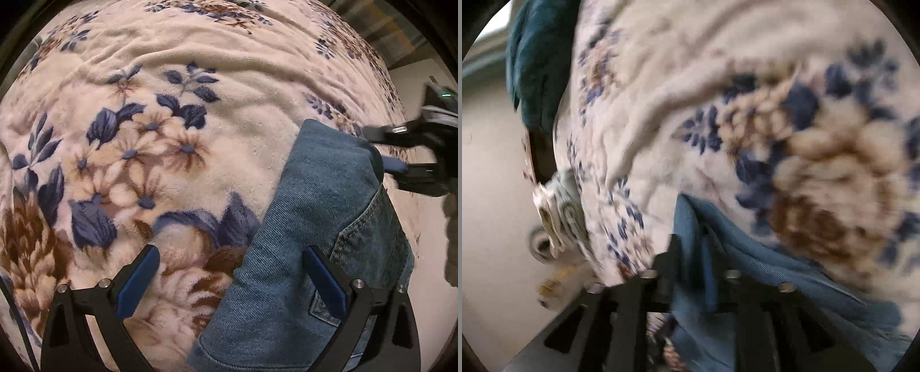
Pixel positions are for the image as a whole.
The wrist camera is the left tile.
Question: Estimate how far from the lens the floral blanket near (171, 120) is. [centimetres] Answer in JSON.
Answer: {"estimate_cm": 13.4}

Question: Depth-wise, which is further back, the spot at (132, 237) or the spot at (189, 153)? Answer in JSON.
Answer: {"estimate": "spot at (189, 153)"}

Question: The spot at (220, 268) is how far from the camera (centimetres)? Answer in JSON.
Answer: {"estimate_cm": 13.0}

